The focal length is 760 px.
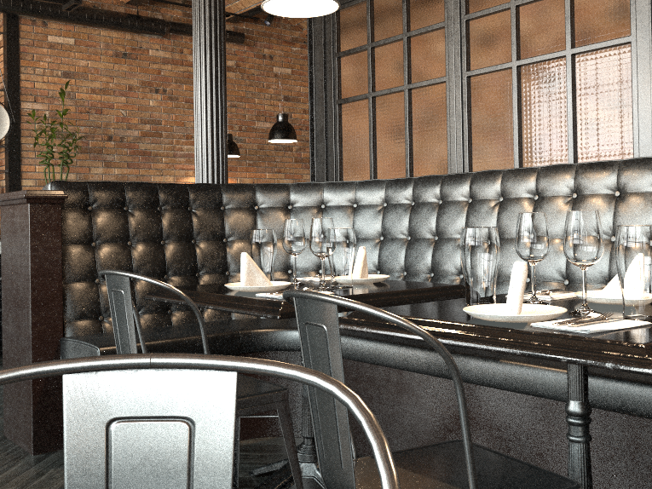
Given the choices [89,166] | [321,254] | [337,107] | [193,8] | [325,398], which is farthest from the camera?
[89,166]

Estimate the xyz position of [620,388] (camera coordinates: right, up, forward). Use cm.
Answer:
(87, -43, 226)

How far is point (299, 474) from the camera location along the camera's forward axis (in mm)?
2427

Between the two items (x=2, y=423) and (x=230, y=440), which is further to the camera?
(x=2, y=423)

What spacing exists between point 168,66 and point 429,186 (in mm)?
5846

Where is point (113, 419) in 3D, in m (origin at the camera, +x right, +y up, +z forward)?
(-0.21, -0.17, 0.75)

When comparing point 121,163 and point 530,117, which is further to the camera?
point 121,163

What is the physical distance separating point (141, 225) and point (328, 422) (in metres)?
2.49

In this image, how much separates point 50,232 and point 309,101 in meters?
2.20

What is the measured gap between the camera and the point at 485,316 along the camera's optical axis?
5.48 feet

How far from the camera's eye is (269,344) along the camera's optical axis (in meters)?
3.49

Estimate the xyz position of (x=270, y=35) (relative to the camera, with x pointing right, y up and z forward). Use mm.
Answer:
(-709, 2678, 9576)

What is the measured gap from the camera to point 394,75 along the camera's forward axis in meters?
4.44

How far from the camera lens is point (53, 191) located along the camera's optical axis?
3.33 metres

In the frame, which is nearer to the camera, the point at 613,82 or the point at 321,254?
the point at 321,254

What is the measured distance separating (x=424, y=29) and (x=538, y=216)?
99.1 inches

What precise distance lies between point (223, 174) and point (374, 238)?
1177mm

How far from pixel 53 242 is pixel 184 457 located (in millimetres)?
2830

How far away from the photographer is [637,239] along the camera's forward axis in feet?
5.37

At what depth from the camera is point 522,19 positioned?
3.72 metres

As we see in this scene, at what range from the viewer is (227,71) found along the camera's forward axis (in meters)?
9.19

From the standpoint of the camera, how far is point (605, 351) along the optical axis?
1.37 metres

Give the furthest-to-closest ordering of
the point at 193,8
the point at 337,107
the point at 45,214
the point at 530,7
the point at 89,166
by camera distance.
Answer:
the point at 89,166 → the point at 337,107 → the point at 193,8 → the point at 530,7 → the point at 45,214
